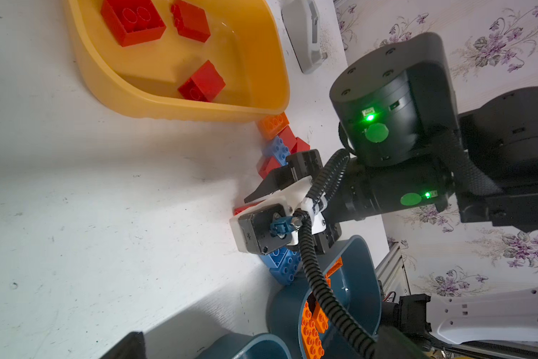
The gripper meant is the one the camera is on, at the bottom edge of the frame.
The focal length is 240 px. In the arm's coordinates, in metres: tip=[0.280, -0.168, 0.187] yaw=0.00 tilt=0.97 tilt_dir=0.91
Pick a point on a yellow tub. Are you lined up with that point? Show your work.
Yellow tub: at (143, 80)
Spot straight below the gripper: (130, 302)
Gap right in the image: about -0.016 m, after correcting for the viewing angle (in raw pixels, the point is right of the landing spot)
Gap up in the image: about 0.210 m
Image right, in the arm's axes = (cos(yaw), sin(yaw)) = (cos(0.00), sin(0.00)) = (1.000, 0.000)
Image up, in the arm's axes = (-sin(yaw), cos(yaw)) = (0.000, 1.000)
Move = gap right * image right + gap up * image up = -0.016 * (1.000, 0.000) + 0.210 * (0.000, 1.000) = (-0.016, 0.210) m
Goal = tip + move = (0.280, -0.168) + (-0.016, 0.210) = (0.264, 0.042) m
Length of the move = sqrt((-0.016)^2 + 0.210^2) = 0.211 m
Lined up (within 0.02 m)? 0.211 >= 0.02, so no
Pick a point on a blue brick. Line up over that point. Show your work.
Blue brick: at (276, 150)
Spot straight below the gripper: (130, 302)
Gap right in the image: about 0.171 m
Gap up in the image: about 0.192 m
Image right, in the arm's axes = (cos(yaw), sin(yaw)) = (cos(0.00), sin(0.00)) = (1.000, 0.000)
Image up, in the arm's axes = (-sin(yaw), cos(yaw)) = (0.000, 1.000)
Move = gap right * image right + gap up * image up = 0.171 * (1.000, 0.000) + 0.192 * (0.000, 1.000) = (0.171, 0.192) m
Goal = tip + move = (0.280, -0.168) + (0.171, 0.192) = (0.451, 0.024) m
Length of the move = sqrt(0.171^2 + 0.192^2) = 0.257 m
Lined up to begin with (within 0.02 m)? 0.257 >= 0.02, so no
